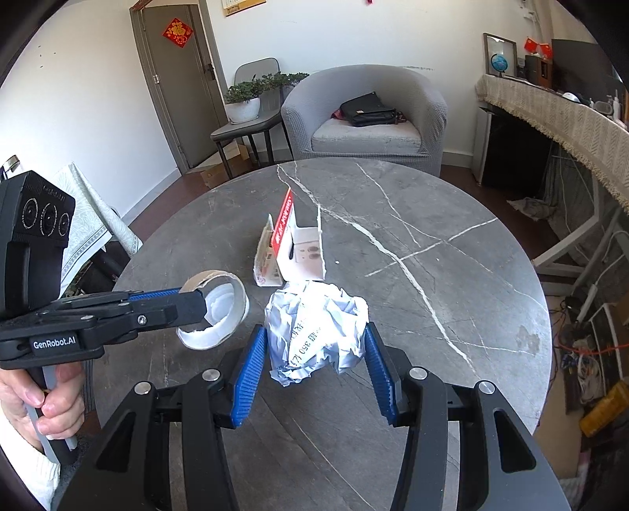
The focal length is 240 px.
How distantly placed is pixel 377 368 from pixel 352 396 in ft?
0.191

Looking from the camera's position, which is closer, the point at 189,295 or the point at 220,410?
the point at 220,410

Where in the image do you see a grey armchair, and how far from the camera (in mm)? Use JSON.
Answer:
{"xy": [367, 139], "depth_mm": 891}

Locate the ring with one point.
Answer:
(220,291)

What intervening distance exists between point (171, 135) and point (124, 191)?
0.726 meters

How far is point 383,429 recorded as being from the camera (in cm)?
11.2

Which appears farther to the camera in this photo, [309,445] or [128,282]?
[128,282]

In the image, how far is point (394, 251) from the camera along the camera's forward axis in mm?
207

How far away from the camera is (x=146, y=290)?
8.86 inches

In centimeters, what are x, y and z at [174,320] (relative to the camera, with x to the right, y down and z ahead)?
(-7.6, 3.0, 11.4)

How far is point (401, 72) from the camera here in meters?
0.920

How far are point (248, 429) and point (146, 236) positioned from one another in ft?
5.645

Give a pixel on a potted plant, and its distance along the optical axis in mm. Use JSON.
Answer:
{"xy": [247, 102], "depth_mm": 1124}

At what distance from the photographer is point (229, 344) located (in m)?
0.168

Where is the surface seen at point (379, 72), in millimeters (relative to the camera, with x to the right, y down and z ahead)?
(368, -1087, 1007)

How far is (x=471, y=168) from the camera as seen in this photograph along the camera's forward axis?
1.253 m

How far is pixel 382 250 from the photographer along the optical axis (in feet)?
0.690

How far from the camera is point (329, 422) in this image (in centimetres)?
12.1

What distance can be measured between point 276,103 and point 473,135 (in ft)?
4.232

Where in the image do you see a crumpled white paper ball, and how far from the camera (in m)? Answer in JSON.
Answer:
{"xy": [316, 330], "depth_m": 0.105}

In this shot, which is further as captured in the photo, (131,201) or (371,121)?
(131,201)
